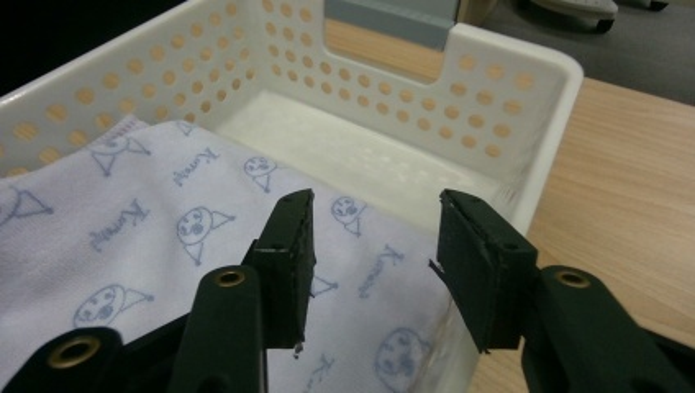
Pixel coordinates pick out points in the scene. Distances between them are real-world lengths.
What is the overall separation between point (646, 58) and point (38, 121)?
1.744 m

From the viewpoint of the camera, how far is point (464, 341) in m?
0.076

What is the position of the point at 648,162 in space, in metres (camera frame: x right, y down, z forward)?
(0.198, -0.022, 0.232)

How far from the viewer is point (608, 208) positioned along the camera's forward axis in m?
0.210

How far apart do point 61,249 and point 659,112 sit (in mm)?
377

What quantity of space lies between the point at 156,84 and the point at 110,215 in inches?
3.41

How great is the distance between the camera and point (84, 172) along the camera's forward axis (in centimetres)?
16.2

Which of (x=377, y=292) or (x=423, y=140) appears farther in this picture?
(x=423, y=140)

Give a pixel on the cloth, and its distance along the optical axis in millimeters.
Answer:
(166, 238), 162 millimeters

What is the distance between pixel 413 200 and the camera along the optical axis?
0.214 meters

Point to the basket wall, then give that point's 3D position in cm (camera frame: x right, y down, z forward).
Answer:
[526,67], at (8.6, -6.1, 16.9)

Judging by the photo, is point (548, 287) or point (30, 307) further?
point (30, 307)

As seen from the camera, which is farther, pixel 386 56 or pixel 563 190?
pixel 386 56

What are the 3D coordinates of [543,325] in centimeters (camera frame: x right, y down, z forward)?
(3.5, 2.3, 6.3)

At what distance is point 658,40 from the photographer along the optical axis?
1.362m

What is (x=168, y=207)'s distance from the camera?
0.563 ft

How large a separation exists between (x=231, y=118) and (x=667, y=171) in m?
0.296

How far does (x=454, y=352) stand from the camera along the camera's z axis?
0.077 meters

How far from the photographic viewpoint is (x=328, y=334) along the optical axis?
0.133 meters
